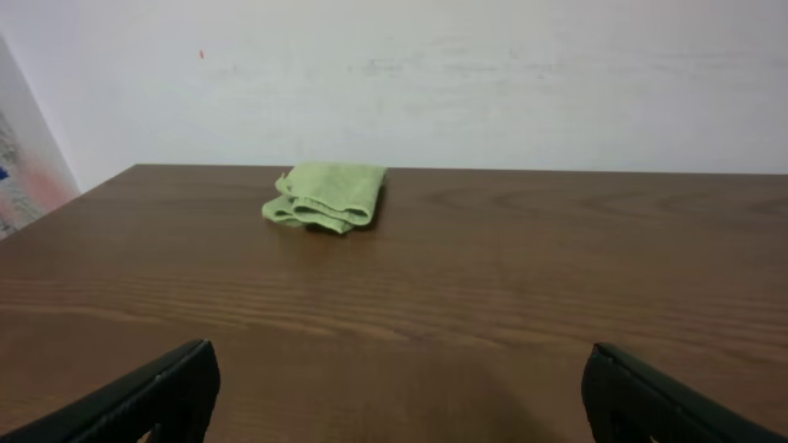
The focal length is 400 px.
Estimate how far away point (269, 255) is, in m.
0.439
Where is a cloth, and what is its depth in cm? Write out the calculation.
Pixel: (329, 190)
Edges: (279, 191), (376, 201)
Size in pixels = sqrt((376 - 279)^2 + (201 - 191)^2) = 98 px
Actual size: about 11.4 cm
Distance from the camera = focal length * actual size / size in pixels = 400 * 11.4 / 98 = 46.5 cm
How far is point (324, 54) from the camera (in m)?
0.599
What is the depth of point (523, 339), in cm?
32.2
